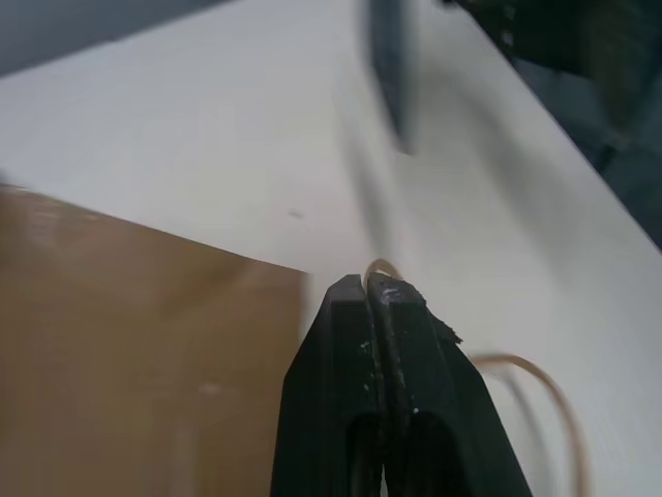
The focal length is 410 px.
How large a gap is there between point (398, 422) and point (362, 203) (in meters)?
0.164

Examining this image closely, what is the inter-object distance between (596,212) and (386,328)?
0.156 meters

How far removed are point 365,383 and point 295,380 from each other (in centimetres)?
1.2

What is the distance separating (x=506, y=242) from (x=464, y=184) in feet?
0.140

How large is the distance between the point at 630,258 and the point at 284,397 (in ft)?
0.527

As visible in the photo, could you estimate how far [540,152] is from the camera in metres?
0.209

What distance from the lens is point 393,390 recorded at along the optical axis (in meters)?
0.062

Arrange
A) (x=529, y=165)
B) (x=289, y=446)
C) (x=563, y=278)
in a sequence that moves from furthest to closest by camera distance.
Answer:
(x=529, y=165)
(x=563, y=278)
(x=289, y=446)

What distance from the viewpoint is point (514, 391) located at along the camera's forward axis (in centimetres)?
13.6

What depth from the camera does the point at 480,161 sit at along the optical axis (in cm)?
21.5

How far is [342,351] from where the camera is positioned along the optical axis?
0.066 meters

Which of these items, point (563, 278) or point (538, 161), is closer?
point (563, 278)

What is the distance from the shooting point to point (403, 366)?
6.3 centimetres

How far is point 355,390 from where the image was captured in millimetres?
60

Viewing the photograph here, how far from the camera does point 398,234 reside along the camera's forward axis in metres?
0.195

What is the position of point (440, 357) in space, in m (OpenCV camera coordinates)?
(0.017, 0.017, 0.065)

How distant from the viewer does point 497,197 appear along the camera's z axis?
19.6 centimetres

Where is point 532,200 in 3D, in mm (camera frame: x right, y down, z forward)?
(94, -24, 190)

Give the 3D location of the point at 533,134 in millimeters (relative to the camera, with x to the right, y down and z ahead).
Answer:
(109, -64, 218)

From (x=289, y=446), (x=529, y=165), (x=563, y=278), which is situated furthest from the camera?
(x=529, y=165)

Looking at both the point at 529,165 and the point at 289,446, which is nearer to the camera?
the point at 289,446

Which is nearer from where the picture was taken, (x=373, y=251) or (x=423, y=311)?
(x=423, y=311)

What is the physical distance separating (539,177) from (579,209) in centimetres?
2.6
